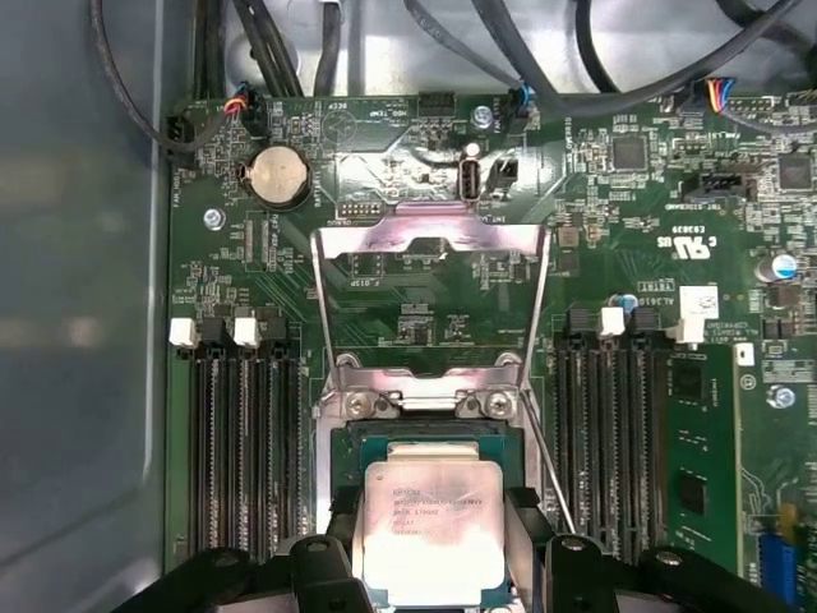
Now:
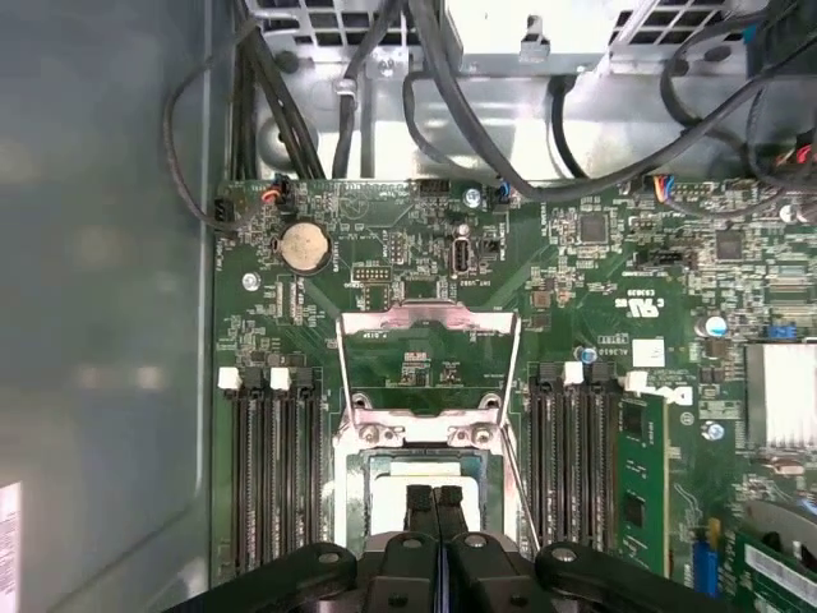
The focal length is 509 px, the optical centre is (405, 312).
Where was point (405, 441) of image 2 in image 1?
[402, 410]
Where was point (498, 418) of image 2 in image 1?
[518, 378]
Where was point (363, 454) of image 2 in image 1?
[350, 427]
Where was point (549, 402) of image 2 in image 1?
[579, 362]
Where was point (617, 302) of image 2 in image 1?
[659, 240]
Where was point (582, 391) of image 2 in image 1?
[621, 346]
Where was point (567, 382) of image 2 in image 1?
[604, 333]
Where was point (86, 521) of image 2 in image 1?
out of view
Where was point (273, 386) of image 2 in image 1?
[238, 340]
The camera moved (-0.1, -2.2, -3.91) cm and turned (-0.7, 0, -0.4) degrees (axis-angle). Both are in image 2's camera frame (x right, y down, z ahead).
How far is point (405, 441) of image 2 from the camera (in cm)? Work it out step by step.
Same point in image 1: (402, 410)
Lens distortion: small
Without the rotation = (402, 410) rotated by (0.7, 0, 0.4) degrees = (401, 404)
Shift in y = 404 - 441 = -37 px
Pixels from centre = 404 - 312 = 92 px
Depth = (focal length * move down - pixels from centre * move ahead) / shift = (509 * (-2.2) - 92 * (-3.91)) / (-37) = (-1119.8 - (-359.72)) / (-37) = -760.08 / (-37) = 20.5 cm
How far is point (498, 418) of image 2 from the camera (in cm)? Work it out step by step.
Same point in image 1: (518, 378)
Lens distortion: small
Without the rotation = (518, 378) rotated by (0.7, 0, 0.4) degrees = (517, 372)
Shift in y = 372 - 418 = -46 px
Pixels from centre = 372 - 312 = 60 px
Depth = (focal length * move down - pixels from centre * move ahead) / shift = (509 * (-2.2) - 60 * (-3.91)) / (-46) = (-1119.8 - (-234.6)) / (-46) = -885.2 / (-46) = 19.2 cm
